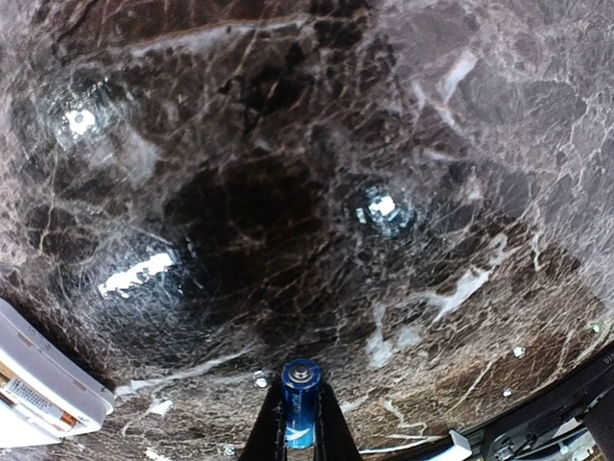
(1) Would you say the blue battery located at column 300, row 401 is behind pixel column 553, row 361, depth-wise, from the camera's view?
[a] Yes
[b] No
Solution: [b] No
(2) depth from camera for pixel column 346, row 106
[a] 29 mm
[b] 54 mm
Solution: [b] 54 mm
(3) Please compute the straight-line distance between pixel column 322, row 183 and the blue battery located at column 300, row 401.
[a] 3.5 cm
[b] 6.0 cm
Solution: [b] 6.0 cm
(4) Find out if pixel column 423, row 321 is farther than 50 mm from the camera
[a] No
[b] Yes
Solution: [b] Yes
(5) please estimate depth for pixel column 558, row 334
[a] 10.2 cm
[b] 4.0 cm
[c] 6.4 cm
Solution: [a] 10.2 cm
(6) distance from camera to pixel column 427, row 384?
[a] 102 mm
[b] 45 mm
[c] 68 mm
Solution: [a] 102 mm
